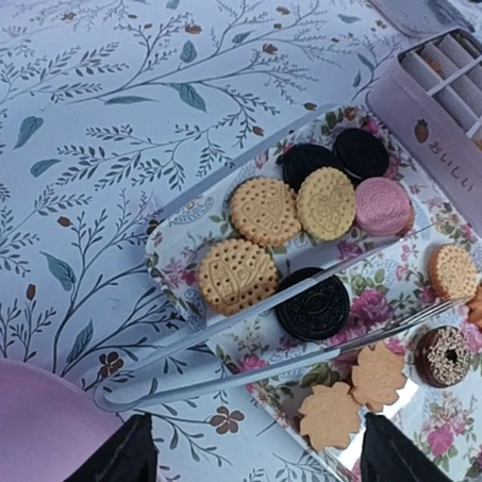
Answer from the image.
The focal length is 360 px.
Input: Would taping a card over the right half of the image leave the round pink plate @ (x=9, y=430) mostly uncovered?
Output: yes
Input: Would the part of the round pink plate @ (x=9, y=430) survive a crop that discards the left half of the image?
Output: no
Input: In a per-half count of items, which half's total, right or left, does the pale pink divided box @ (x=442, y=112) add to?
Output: right
